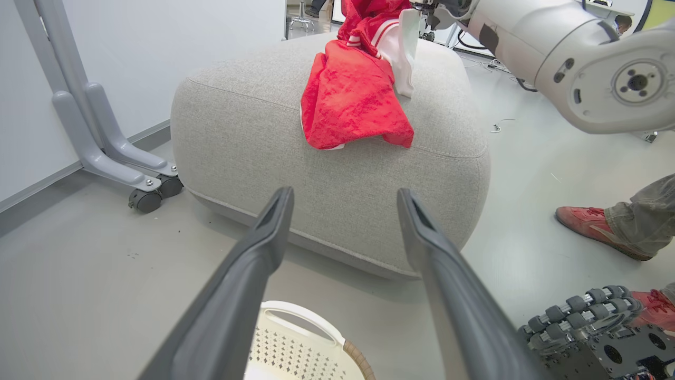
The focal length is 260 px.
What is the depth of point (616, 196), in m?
1.039
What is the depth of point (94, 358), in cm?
36.4
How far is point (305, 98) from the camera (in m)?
0.338
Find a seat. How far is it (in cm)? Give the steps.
Position in the image: (237, 121)
Endpoints: (171, 136), (490, 167)
Span in pixels = √((490 - 171)² + (167 - 136)²) = 321 px
Real span ≈ 52.6 cm
Distance from the camera = focal length × real span / span in pixels = 260 × 52.6 / 321 = 42.6 cm
